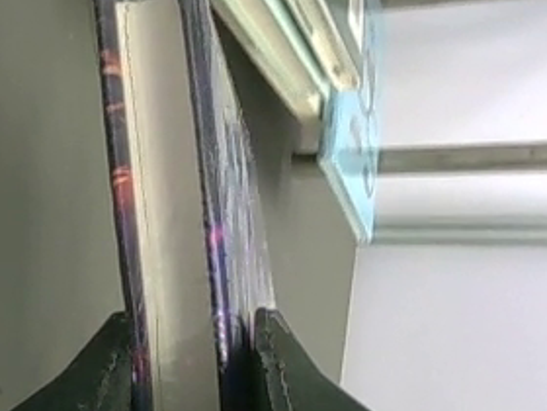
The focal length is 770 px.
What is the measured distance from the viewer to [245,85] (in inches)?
22.73

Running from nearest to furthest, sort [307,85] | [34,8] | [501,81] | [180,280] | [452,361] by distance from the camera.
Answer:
[180,280]
[34,8]
[307,85]
[501,81]
[452,361]

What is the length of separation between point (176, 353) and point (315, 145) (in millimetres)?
637

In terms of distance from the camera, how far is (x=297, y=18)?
32.7 cm

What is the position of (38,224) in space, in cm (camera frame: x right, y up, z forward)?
(-9.9, -0.8, 31.4)

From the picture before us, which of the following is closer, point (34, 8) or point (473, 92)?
point (34, 8)

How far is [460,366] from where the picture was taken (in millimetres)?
982

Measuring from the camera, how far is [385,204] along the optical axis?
1.07m

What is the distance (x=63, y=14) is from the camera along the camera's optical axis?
13.18 inches

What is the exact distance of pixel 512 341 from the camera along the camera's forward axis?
98.5 cm

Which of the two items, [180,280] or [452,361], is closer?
[180,280]

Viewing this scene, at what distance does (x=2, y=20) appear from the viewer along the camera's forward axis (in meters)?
0.29

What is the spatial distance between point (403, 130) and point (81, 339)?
0.66 meters

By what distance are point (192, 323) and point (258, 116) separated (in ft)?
1.66

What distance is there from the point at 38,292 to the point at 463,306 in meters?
0.80

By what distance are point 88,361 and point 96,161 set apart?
0.26 meters

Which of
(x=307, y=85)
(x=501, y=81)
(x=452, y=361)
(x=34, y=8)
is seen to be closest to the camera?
(x=34, y=8)

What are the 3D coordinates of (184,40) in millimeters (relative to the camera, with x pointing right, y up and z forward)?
(-14, 26, 121)

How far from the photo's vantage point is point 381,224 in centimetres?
111.1

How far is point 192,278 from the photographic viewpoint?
0.380 feet

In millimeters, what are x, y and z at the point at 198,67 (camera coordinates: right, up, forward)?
(-12, 22, 120)

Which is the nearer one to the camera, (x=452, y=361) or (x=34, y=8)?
(x=34, y=8)

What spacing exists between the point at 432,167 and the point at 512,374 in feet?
1.30
